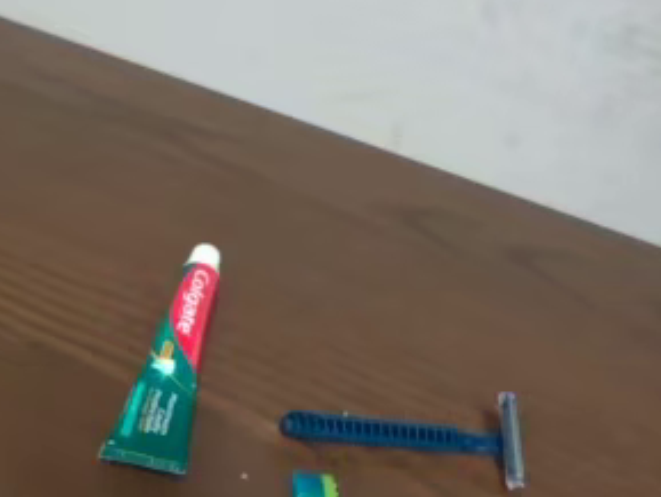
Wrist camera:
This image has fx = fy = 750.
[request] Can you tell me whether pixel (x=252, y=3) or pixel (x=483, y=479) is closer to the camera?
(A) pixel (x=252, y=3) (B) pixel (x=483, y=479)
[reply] B
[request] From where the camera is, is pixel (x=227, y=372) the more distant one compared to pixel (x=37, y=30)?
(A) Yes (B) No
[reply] B
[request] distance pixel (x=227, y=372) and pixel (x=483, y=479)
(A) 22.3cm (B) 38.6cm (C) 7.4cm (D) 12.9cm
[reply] D
